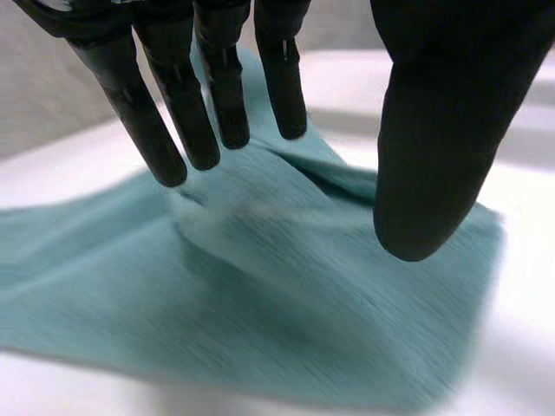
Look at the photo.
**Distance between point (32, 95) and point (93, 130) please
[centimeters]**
Somewhere around 11.5 cm.

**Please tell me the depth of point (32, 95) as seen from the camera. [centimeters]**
About 63.3 cm.

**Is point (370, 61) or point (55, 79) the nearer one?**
Going with point (55, 79).

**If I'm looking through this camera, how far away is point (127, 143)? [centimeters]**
About 62.6 cm.

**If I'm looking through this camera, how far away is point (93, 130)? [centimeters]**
Close to 70.4 cm.

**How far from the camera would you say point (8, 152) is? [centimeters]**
63.6 cm.

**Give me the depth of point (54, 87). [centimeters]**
Maybe 65.0 cm.

